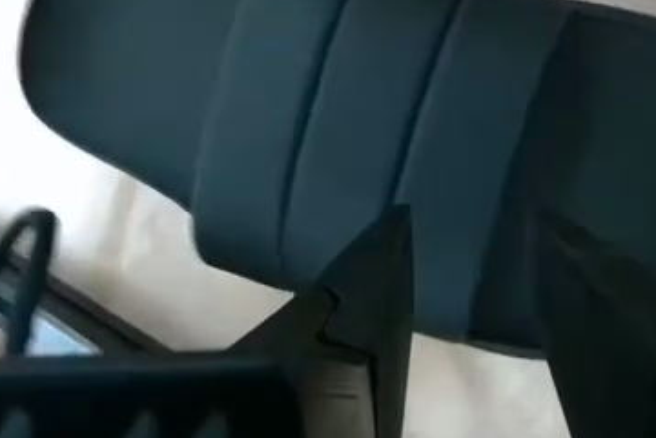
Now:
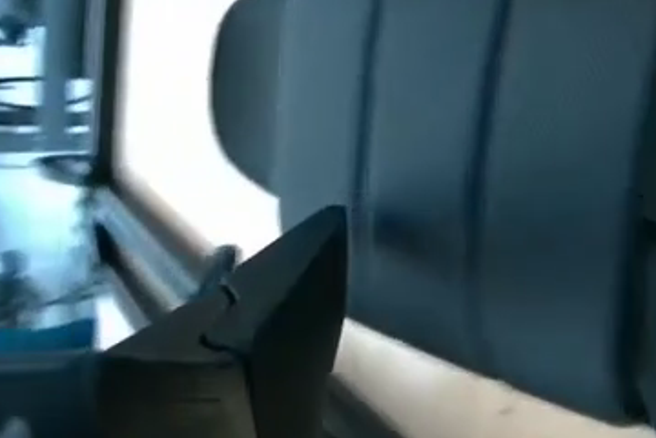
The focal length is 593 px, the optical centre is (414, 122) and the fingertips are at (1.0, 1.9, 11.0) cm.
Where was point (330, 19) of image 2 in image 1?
[283, 31]
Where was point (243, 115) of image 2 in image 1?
[59, 72]
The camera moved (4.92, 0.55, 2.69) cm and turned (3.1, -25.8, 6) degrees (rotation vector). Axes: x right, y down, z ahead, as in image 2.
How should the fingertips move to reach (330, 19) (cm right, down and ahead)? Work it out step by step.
Match in image 1: (283, 31)
Lens distortion: small
Without the rotation = (283, 31) rotated by (-3.1, 25.8, -6) degrees = (547, 64)
Disparity in x = 547 - 330 = 217 px
Pixels from centre = 547 - 414 = 133 px
Depth = (focal length * move right - pixels from centre * move ahead) / disparity = (593 * 4.92 - 133 * 2.69) / 217 = (2917.56 - 357.77) / 217 = 2559.79 / 217 = 11.8 cm
Right of the camera = (x - centre x) * depth / focal length = (330 - 414) * 11.8 / 593 = -1.7 cm
Down from the camera = (y - centre y) * depth / focal length = (19 - 122) * 11.8 / 593 = -2.0 cm
From the fingertips = (right, down, depth) - fingertips = (-1.7, -2.0, 11.8) - (1.0, 1.9, 11.0) = (-2.7, -3.9, 0.8) cm
Is that point where the fingertips would close? no
